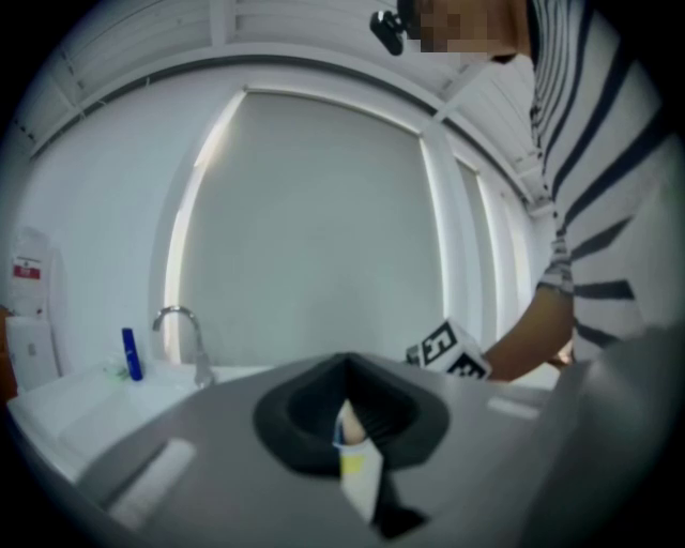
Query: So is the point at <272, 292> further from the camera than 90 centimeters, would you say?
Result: No.
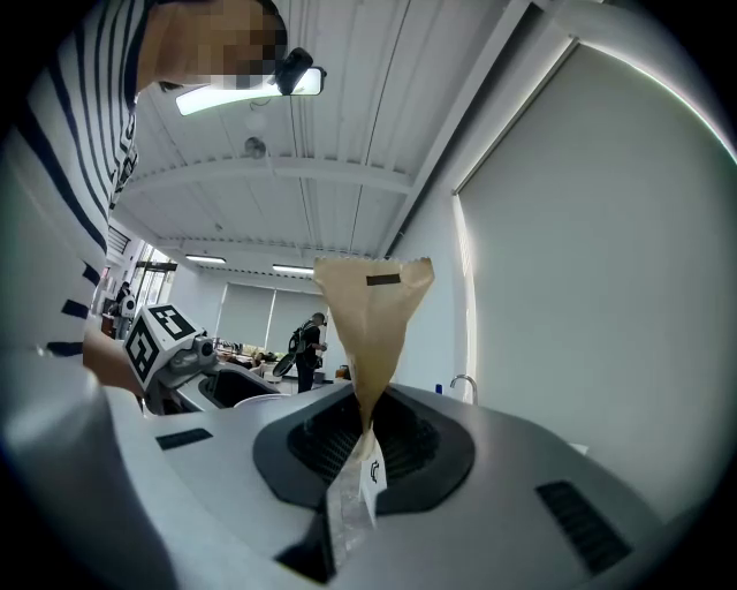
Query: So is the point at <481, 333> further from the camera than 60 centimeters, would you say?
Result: Yes.
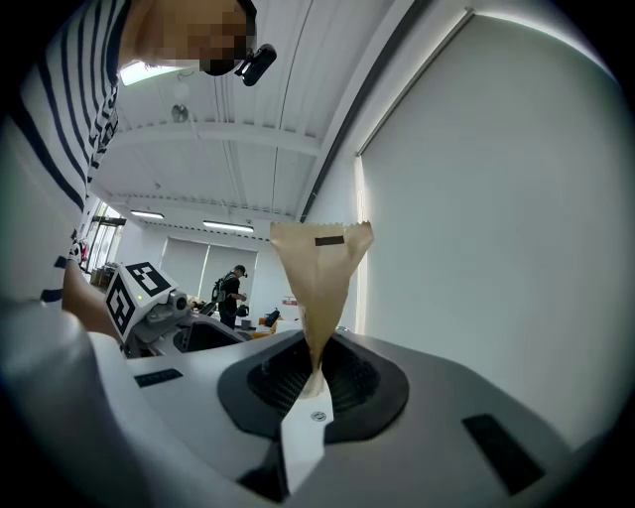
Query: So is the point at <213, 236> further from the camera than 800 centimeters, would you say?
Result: No.
